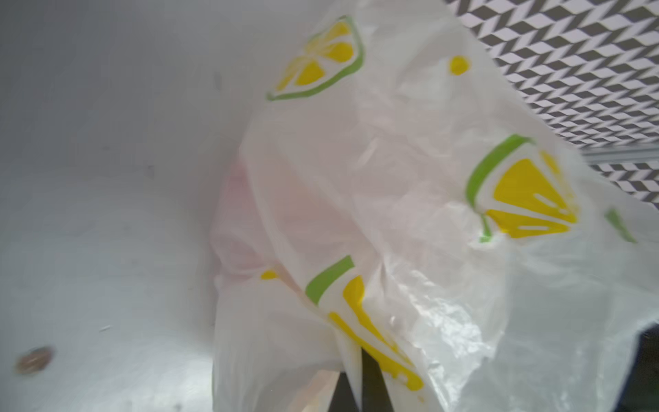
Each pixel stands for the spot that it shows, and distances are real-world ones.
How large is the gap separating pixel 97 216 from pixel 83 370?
0.243 ft

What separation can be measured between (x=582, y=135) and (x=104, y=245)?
0.795 metres

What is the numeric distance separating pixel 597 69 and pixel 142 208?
0.591m

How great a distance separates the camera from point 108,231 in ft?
0.402

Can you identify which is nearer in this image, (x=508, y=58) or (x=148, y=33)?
(x=148, y=33)

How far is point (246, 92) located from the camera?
6.80 inches

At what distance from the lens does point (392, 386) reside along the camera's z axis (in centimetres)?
9.2

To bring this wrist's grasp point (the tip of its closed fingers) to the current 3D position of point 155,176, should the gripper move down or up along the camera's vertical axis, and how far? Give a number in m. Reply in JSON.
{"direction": "up", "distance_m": 0.073}

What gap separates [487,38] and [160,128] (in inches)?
16.74

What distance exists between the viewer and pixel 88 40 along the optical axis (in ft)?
0.377

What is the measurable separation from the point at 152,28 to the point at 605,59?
542 millimetres

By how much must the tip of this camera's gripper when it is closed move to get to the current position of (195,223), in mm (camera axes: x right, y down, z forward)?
(-98, -47, 59)

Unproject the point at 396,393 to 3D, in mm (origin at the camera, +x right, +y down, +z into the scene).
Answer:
(20, 64, 88)

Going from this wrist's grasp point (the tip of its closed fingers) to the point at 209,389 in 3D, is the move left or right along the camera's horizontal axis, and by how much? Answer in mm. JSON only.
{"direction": "left", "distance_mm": 96}

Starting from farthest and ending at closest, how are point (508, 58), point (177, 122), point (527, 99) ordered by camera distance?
point (527, 99) > point (508, 58) > point (177, 122)

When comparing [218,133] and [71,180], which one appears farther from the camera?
[218,133]

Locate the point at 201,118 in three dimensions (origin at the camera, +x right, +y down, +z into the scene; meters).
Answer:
(-0.095, -0.061, 0.153)

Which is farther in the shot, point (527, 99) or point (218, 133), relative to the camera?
point (527, 99)

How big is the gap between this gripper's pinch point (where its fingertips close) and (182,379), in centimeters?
13.0

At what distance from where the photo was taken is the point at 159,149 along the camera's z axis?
137 mm

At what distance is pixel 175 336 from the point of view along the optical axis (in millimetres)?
147

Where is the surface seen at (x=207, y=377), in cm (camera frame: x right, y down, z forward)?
(-9.7, 10.7, 16.3)

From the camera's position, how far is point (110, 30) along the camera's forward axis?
12.1 centimetres

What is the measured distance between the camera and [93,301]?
0.120 m

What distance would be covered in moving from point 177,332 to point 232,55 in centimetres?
18.1

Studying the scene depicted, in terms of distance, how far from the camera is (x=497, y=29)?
32.2cm

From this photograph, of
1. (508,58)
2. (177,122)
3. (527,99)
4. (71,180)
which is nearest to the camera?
(71,180)
